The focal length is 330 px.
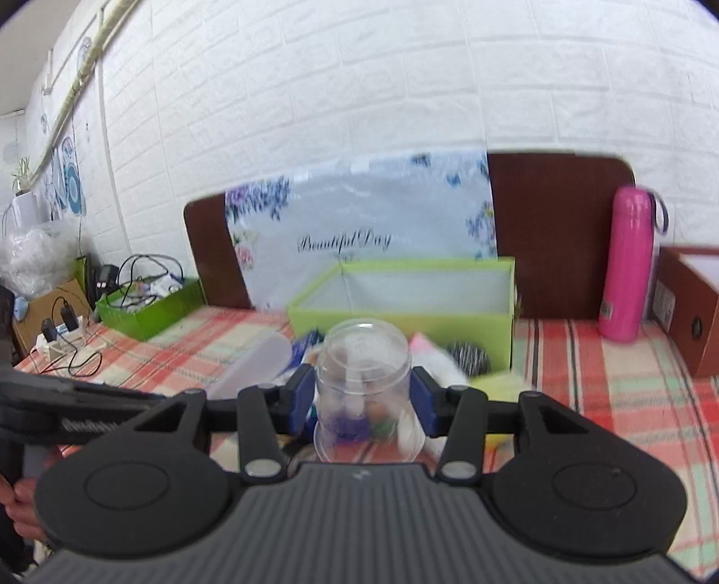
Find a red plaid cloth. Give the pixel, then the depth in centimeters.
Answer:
(607,382), 29.0 centimeters

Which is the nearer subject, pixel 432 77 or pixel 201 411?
pixel 201 411

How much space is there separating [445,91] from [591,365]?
1.337 feet

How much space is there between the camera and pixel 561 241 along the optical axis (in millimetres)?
397

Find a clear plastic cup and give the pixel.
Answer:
[363,373]

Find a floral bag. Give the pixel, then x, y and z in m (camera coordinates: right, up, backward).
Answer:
(360, 225), at (0.000, 0.102, -0.513)

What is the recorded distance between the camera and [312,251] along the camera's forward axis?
0.57 meters

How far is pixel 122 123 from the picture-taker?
69.1 cm

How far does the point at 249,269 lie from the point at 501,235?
0.47 metres

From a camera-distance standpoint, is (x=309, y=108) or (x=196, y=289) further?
(x=196, y=289)

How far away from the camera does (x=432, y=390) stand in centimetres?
10.8

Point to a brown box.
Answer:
(688, 310)

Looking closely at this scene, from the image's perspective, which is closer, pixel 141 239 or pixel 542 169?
pixel 542 169

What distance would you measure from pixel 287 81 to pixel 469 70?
29.9 centimetres

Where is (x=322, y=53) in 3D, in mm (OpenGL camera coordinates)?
(-60, 382, -438)

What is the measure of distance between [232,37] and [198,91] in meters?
0.14

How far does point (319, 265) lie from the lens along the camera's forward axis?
574 millimetres

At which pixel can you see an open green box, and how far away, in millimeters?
[405,297], 523 millimeters

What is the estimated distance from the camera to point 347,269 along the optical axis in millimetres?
551

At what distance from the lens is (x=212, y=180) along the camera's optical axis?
631 mm

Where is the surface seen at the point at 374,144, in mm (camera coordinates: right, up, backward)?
(22, 222, -475)

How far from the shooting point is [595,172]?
0.34 metres

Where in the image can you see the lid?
(256, 364)
